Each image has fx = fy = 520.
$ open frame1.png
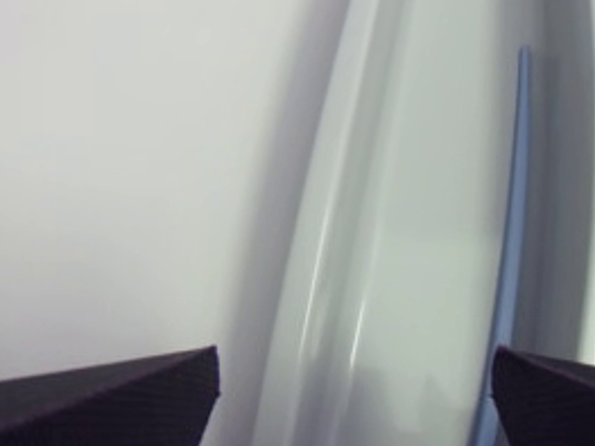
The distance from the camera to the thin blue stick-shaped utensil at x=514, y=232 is 6.8 inches.
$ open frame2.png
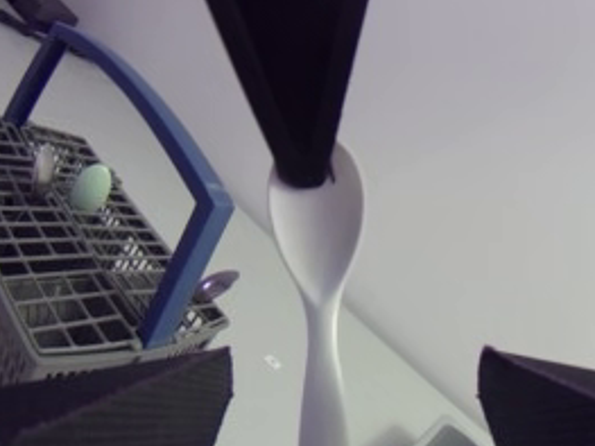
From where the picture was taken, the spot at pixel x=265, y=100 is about 4.6 inches away.
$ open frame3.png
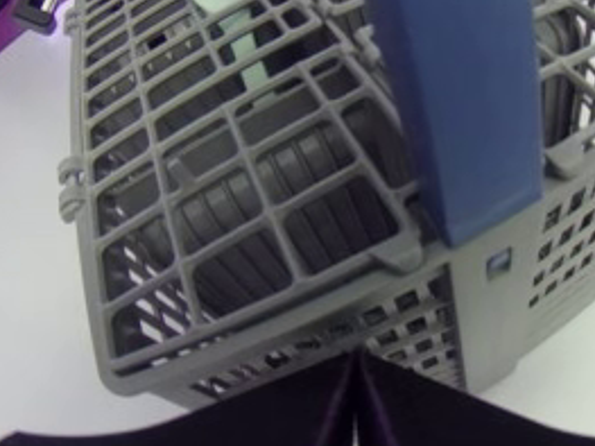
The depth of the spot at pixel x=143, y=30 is 6.3 inches.
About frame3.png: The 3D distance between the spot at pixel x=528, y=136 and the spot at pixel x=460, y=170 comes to 0.5 inches.
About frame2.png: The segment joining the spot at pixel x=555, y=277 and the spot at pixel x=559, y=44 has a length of 13.3 inches.
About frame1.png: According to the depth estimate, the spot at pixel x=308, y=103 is 8.1 inches from the camera.
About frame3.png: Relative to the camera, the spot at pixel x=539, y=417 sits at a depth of 6.3 inches.
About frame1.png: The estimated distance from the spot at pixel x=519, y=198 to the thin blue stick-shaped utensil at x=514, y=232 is 0.5 inches.
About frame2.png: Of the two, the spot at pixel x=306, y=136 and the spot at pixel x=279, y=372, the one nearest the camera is the spot at pixel x=306, y=136.
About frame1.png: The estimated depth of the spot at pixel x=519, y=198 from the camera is 6.9 inches.
